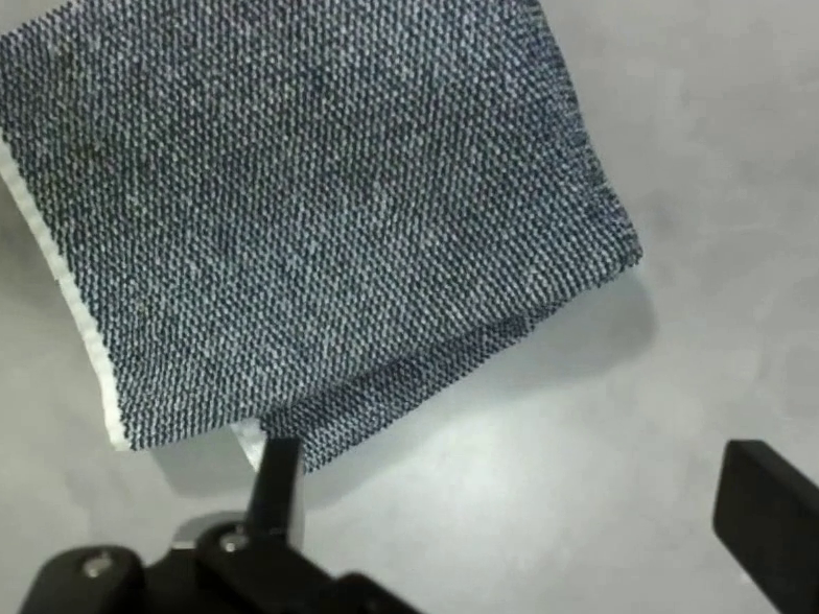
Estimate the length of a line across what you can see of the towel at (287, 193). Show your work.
Real size ≈ 21.3 cm
Edges: (63, 292), (567, 72)
Apparent size = sqrt((567 - 63)^2 + (292 - 72)^2) = 550 px
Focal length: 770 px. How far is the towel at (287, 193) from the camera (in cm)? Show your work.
Distance from the camera = focal length * real size / apparent size = 770 * 21.3 / 550 = 29.8 cm
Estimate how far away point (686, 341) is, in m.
0.35
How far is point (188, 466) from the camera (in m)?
0.35
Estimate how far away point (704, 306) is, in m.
0.35
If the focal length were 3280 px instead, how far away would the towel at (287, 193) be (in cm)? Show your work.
Distance from the camera = focal length * real size / apparent size = 3280 * 21.3 / 550 = 127.0 cm
